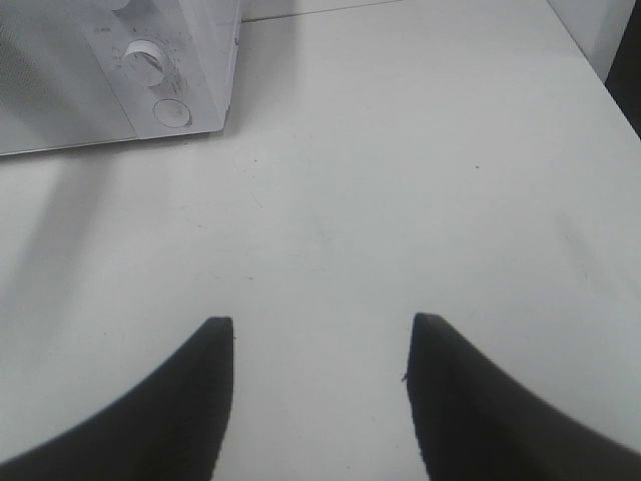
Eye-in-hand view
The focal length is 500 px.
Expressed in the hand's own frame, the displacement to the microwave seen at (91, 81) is 21 cm to the left, 3 cm up and 40 cm forward.
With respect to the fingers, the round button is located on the left.
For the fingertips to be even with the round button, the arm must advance 41 cm.
